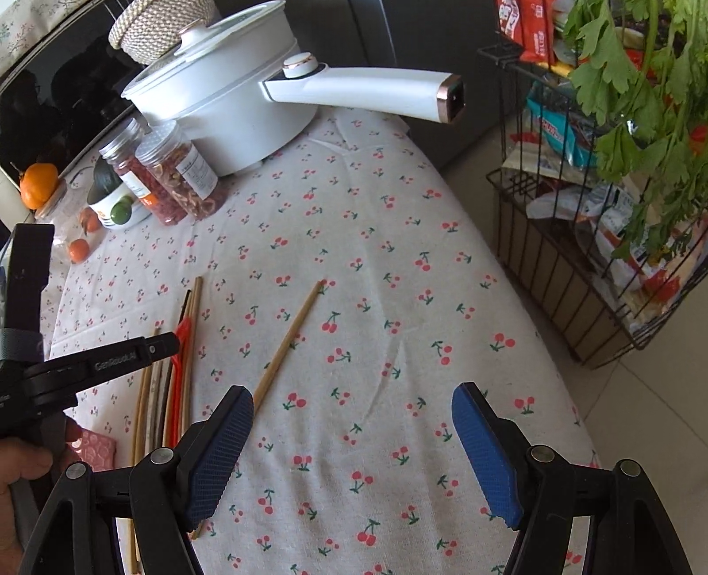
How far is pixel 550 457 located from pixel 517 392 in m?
0.122

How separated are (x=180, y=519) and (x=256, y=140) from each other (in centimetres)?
37.7

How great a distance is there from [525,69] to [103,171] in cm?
54.3

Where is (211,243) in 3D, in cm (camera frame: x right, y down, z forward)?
(-15.8, -5.9, 33.0)

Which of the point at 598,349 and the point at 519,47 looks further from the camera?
the point at 598,349

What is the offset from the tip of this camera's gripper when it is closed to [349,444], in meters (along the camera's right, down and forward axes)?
(-0.005, 0.058, 0.066)

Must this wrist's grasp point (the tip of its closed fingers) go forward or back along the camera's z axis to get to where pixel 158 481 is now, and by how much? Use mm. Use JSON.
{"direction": "back", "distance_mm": 70}

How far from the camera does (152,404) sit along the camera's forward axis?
0.246m

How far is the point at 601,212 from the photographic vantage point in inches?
9.28

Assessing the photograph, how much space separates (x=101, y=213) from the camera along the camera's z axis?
35.7 centimetres

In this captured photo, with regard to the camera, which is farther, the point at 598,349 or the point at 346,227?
the point at 598,349

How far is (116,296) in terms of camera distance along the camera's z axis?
1.111 feet

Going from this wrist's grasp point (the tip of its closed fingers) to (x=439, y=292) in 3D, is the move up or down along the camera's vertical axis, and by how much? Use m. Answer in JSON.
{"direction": "up", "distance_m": 0.040}

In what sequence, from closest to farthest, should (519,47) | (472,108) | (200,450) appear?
1. (200,450)
2. (519,47)
3. (472,108)

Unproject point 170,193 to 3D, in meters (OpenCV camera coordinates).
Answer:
(-0.228, -0.127, 0.340)

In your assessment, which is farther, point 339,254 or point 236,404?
point 339,254

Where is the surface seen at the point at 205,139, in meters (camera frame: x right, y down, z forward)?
(-0.169, -0.178, 0.308)

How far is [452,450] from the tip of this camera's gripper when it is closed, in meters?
0.092

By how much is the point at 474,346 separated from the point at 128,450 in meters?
0.317

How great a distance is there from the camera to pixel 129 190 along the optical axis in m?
0.342

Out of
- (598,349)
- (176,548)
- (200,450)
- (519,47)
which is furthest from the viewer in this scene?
(598,349)

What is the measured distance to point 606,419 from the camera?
38.8 cm

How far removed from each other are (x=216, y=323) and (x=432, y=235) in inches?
8.00

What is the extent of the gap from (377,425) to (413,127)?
1.866ft

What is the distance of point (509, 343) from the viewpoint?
0.196m

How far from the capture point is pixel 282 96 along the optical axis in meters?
0.286

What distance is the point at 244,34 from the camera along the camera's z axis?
232 millimetres
